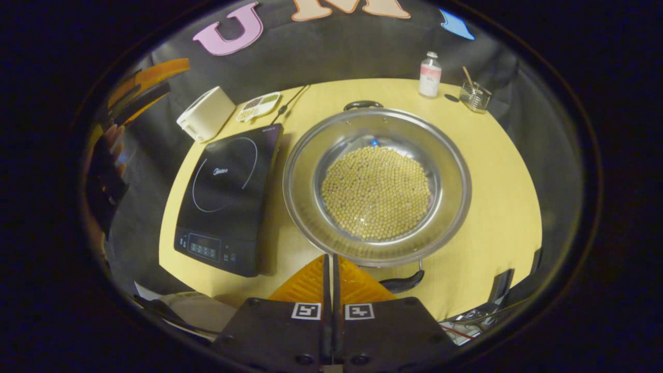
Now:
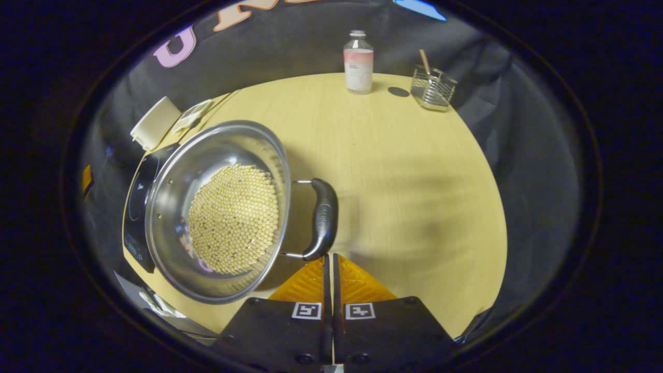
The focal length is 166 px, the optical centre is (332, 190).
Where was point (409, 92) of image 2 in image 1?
[458, 98]
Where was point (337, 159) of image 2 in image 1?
hidden
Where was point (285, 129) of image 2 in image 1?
hidden
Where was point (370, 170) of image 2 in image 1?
[464, 150]
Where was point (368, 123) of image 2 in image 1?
[448, 121]
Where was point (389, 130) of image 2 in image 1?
[462, 127]
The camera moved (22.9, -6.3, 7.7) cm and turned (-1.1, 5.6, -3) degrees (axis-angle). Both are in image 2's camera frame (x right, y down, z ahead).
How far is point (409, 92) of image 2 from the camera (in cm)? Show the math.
Match in image 1: (458, 98)
Lens distortion: too large to triangulate
Estimated depth ≈ 34.1 cm
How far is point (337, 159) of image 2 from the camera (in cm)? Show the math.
Match in image 1: hidden, so can't triangulate
Estimated depth ≈ 25.1 cm
